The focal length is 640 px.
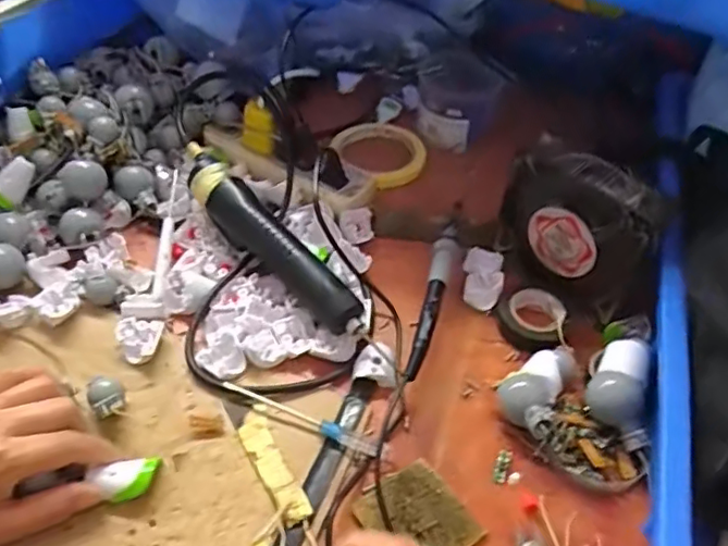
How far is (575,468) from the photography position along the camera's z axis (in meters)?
0.425

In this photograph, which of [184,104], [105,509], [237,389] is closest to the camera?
[105,509]

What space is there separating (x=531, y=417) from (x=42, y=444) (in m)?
0.307

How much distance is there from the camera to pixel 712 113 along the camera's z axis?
614 millimetres

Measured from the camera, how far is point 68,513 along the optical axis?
389mm

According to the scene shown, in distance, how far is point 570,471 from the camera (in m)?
0.426

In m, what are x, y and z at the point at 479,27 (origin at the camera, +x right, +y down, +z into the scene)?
(0.140, -0.297, 0.770)

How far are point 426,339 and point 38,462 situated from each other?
266mm

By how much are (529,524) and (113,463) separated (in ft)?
0.880

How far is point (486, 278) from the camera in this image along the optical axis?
1.790ft

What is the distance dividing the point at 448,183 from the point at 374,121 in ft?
0.475

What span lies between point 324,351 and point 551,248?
202 mm

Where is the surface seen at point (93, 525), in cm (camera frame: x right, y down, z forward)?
(-16.9, 15.8, 39.6)

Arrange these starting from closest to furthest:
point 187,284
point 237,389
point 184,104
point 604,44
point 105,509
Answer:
point 105,509 → point 237,389 → point 187,284 → point 184,104 → point 604,44

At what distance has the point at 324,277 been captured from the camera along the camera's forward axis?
48.1cm

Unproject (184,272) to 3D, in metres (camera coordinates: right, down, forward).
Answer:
(-0.148, 0.000, 0.524)

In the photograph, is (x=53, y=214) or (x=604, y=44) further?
(x=604, y=44)

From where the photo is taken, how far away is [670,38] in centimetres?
70.3

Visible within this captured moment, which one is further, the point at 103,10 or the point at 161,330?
the point at 103,10

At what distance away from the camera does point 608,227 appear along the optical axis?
0.473 metres

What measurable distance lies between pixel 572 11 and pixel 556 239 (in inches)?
14.17

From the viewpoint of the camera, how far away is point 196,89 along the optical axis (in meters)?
0.611
